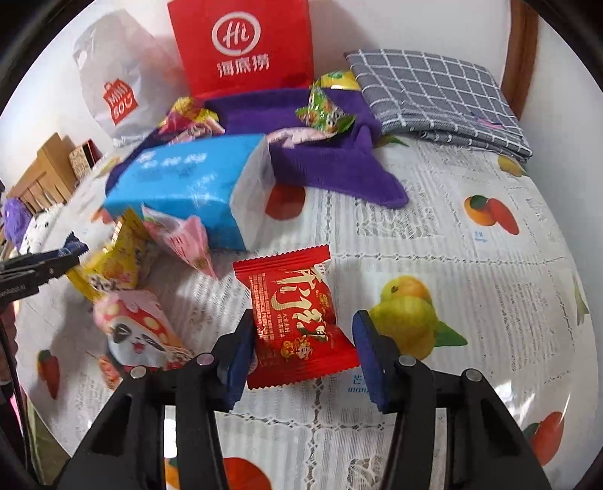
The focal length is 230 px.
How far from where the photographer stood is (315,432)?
10.3cm

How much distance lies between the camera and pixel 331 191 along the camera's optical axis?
0.711 feet

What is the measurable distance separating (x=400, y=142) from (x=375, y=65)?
0.614 feet

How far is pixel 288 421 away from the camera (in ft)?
0.353

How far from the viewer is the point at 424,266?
0.531 feet

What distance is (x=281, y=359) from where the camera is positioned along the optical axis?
0.098m

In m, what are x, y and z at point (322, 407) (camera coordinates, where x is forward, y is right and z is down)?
(0.111, 0.012, 0.094)

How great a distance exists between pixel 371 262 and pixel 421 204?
0.088 m

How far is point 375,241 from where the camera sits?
0.179m

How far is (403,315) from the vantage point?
0.142 m

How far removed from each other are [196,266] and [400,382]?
0.156 meters

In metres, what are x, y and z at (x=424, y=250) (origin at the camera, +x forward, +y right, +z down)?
(0.170, 0.100, 0.004)

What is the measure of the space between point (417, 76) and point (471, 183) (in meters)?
0.242

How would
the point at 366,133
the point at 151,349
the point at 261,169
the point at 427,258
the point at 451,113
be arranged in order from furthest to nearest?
the point at 451,113 → the point at 366,133 → the point at 261,169 → the point at 427,258 → the point at 151,349

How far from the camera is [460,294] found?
5.69 inches

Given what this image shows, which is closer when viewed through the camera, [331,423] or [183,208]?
[331,423]

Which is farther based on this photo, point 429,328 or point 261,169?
point 261,169

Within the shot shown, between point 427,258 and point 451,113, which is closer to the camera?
point 427,258

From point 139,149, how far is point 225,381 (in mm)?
360

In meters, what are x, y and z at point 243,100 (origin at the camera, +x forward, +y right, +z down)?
(0.344, -0.102, -0.254)

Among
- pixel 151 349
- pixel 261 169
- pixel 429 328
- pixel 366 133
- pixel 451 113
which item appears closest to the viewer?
pixel 151 349

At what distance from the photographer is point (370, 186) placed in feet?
0.647

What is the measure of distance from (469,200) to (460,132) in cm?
12.9
